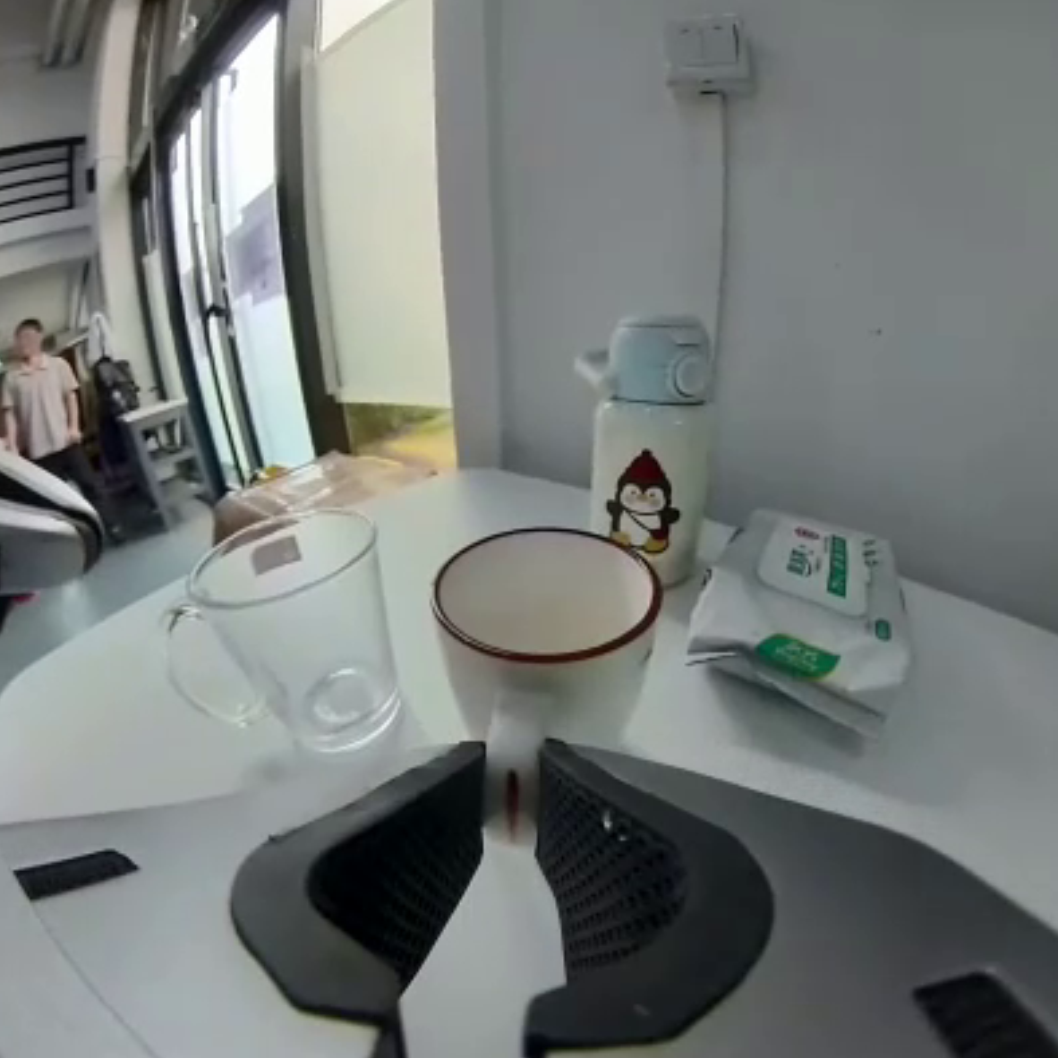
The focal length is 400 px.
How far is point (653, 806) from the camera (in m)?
0.070
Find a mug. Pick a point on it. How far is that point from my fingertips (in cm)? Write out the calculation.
Where the fingertips would meet: pixel (479, 739), depth ≈ 10.7 cm
Mug: pixel (549, 618), depth ≈ 14.8 cm
Forward = object depth - fingertip depth = 14.8 - 10.7 = 4.1 cm
Right of the fingertips ≈ 2.3 cm
Down from the fingertips ≈ -2.7 cm
Straight-line distance = √(forward² + right² + down²) = √(4.1² + 2.3² + (-2.7)²) = 5.4 cm
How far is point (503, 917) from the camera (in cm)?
11.4
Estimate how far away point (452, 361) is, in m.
0.567
